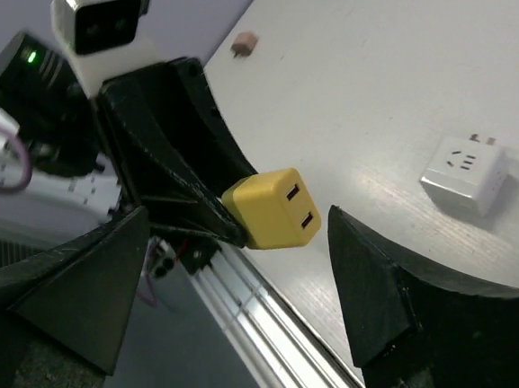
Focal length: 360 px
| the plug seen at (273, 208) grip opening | 0.041m. |
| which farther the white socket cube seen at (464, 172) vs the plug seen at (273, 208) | The white socket cube. |
